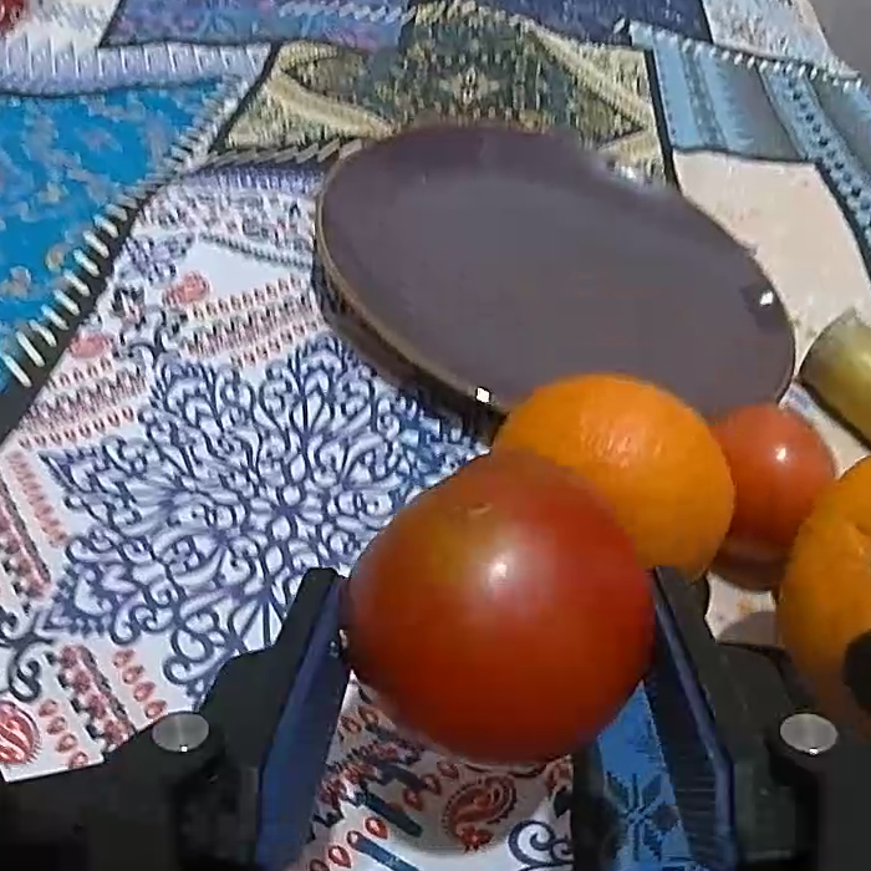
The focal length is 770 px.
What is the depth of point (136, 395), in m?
0.222
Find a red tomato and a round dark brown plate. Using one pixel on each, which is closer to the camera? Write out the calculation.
Red tomato: pixel (499, 620), depth ≈ 9.6 cm
Round dark brown plate: pixel (513, 265), depth ≈ 29.7 cm
Depths: 9.6 < 29.7
Closer to the camera: red tomato
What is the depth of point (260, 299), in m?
0.261
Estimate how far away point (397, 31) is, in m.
0.436
